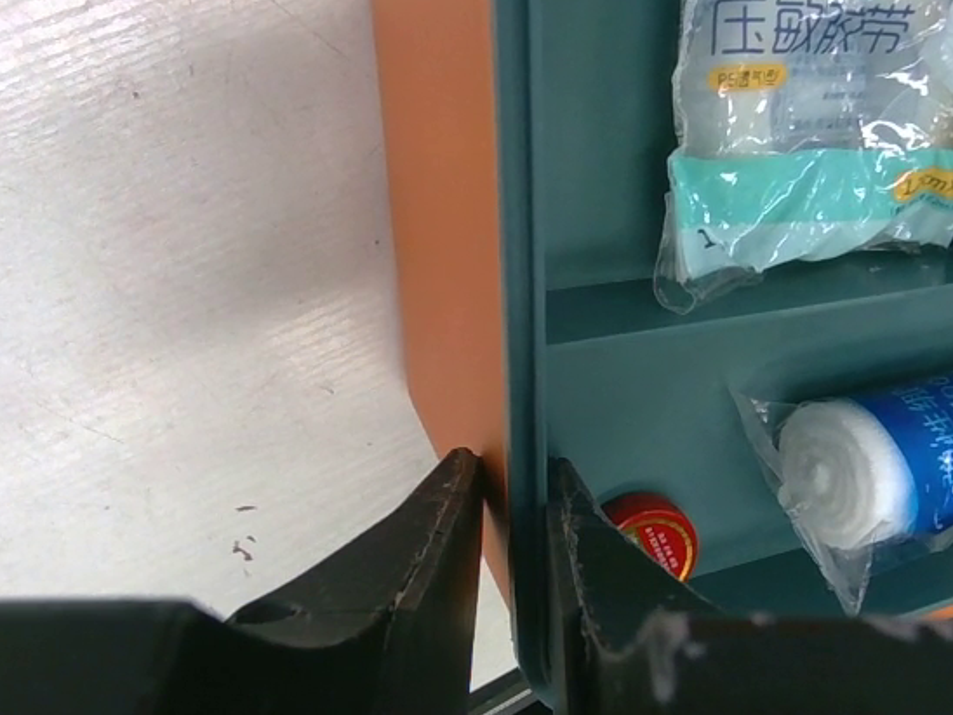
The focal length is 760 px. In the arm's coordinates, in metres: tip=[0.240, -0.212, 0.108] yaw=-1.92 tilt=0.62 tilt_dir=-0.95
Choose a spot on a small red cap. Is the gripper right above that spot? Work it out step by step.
Small red cap: pixel (642, 514)
Spot straight below the gripper: (417, 340)
Error right in the image ≈ 0.031 m
Error up in the image ≈ -0.018 m
Image right, in the arm's axes = (cos(yaw), sin(yaw)) = (cos(-1.92), sin(-1.92)) = (-0.342, -0.940)
Image up, in the arm's axes = (-sin(yaw), cos(yaw)) = (0.940, -0.342)
Move = error right × image right + error up × image up = 0.031 × (-0.342, -0.940) + (-0.018) × (0.940, -0.342) = (-0.028, -0.023) m
Target = tip + move = (0.240, -0.212) + (-0.028, -0.023) = (0.212, -0.235) m
Length of the move = √((-0.028)² + (-0.023)²) = 0.036 m
Lined up (within 0.02 m)? 0.036 ≥ 0.02, so no
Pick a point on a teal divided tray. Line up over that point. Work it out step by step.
Teal divided tray: pixel (626, 373)
Spot straight below the gripper: (417, 340)
Error right in the image ≈ 0.033 m
Error up in the image ≈ 0.010 m, after correcting for the viewing angle (in raw pixels, the point is below the landing spot)
Image right, in the arm's axes = (cos(yaw), sin(yaw)) = (cos(-1.92), sin(-1.92)) = (-0.342, -0.940)
Image up, in the arm's axes = (-sin(yaw), cos(yaw)) = (0.940, -0.342)
Move = error right × image right + error up × image up = 0.033 × (-0.342, -0.940) + 0.010 × (0.940, -0.342) = (-0.002, -0.034) m
Target = tip + move = (0.240, -0.212) + (-0.002, -0.034) = (0.238, -0.246) m
Length of the move = √((-0.002)² + (-0.034)²) = 0.034 m
Already lined up (within 0.02 m)? 0.034 ≥ 0.02, so no
